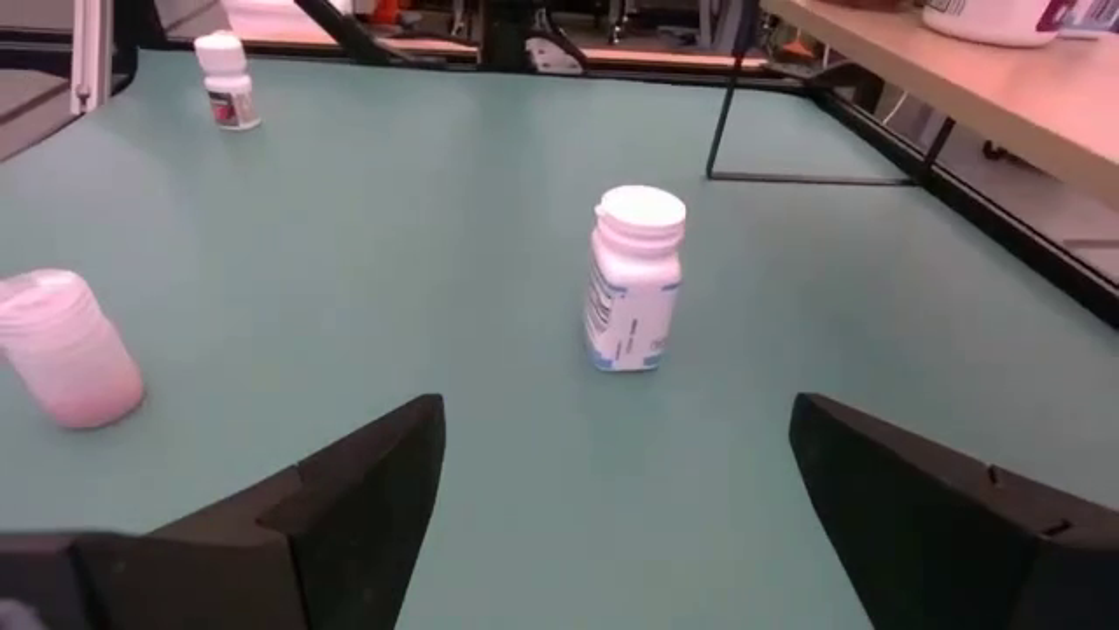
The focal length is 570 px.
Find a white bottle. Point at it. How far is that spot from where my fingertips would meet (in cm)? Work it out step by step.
Where the fingertips would meet: at (617, 414), depth ≈ 10.9 cm
White bottle: at (639, 228), depth ≈ 24.5 cm
Forward = object depth - fingertip depth = 24.5 - 10.9 = 13.6 cm
Right of the fingertips ≈ 2.3 cm
Down from the fingertips ≈ -5.7 cm
Total distance = √(forward² + right² + down²) = √(13.6² + 2.3² + (-5.7)²) = 14.9 cm
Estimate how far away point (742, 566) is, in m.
0.21
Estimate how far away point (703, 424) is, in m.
0.27
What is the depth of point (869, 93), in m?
0.68
